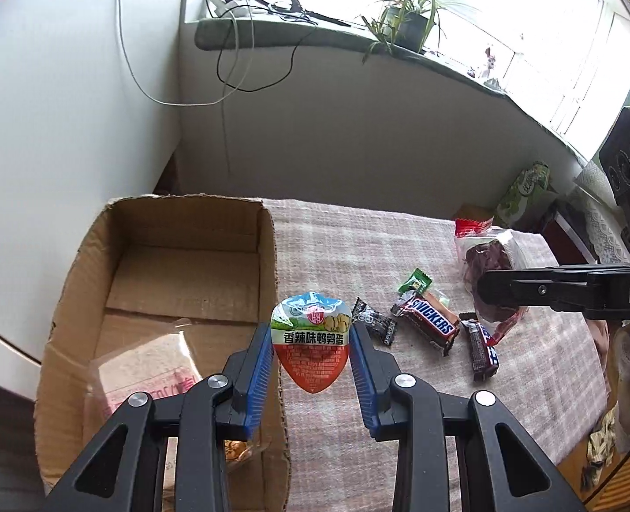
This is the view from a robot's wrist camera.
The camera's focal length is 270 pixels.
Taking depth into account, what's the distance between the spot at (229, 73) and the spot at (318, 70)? Roughly 20.1 centimetres
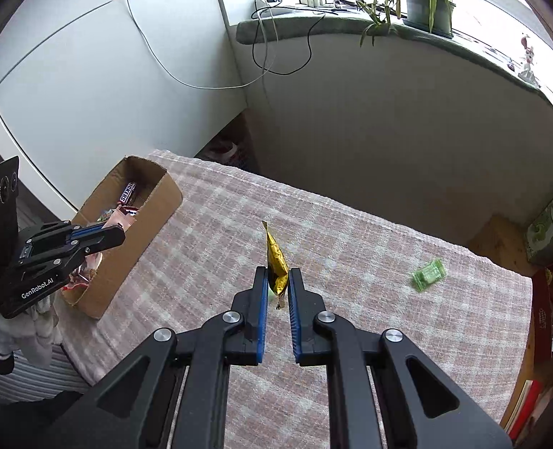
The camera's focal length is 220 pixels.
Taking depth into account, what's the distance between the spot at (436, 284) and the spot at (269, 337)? Roughly 20.7 centimetres
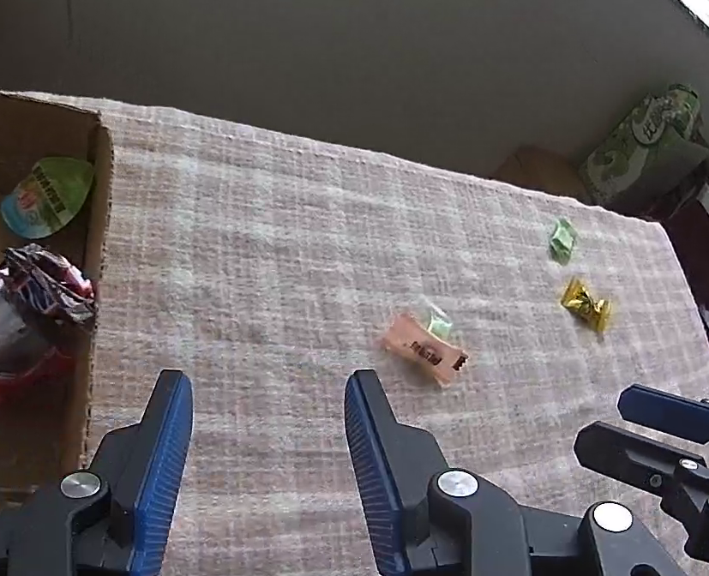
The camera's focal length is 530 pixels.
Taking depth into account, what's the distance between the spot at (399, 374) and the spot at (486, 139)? Roughly 75.4 centimetres
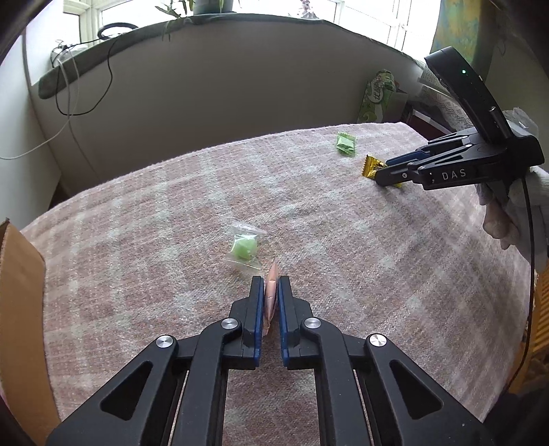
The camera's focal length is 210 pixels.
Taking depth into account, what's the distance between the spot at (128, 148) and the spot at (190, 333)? Roughly 58.1 centimetres
